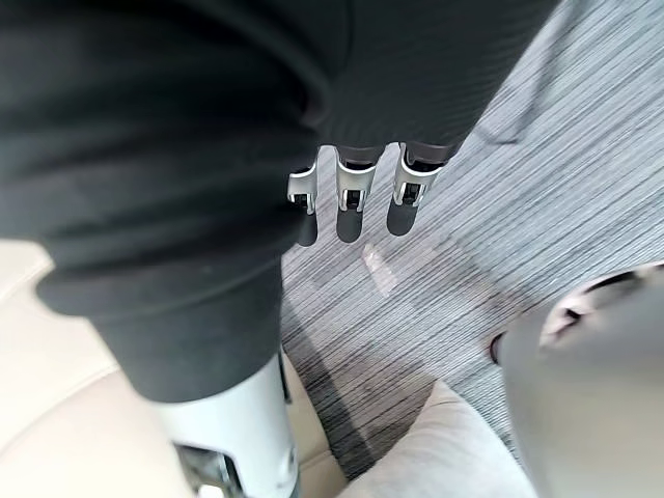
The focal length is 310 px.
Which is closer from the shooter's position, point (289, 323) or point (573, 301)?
point (573, 301)

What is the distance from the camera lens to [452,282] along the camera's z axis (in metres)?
0.54

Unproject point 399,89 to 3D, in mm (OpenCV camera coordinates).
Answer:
(16, -37, 67)

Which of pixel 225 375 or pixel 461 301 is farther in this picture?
pixel 461 301

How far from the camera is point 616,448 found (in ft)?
0.49

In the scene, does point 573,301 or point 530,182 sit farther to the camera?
point 530,182

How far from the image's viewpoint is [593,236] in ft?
1.54

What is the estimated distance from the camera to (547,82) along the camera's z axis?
20.46 inches

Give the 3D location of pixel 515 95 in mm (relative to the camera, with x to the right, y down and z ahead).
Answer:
(325, -284, 537)

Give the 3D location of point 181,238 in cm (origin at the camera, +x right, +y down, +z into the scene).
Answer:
(-2.4, -0.4, 5.3)

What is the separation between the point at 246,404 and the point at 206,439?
12 mm

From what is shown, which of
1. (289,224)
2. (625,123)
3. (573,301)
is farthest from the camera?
(625,123)

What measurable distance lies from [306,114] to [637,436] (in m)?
0.20

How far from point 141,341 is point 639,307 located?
22.7 centimetres

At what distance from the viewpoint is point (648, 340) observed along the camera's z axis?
5.96 inches

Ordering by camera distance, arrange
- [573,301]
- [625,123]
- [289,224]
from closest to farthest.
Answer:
1. [289,224]
2. [573,301]
3. [625,123]

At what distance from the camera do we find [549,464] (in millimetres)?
186

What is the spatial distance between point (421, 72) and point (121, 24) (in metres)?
0.05

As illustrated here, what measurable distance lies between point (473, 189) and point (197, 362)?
57.8cm

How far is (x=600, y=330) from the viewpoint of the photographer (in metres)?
0.18

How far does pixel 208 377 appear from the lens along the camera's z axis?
6.5cm

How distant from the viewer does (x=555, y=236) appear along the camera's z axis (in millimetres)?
488

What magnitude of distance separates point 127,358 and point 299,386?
1.862 feet
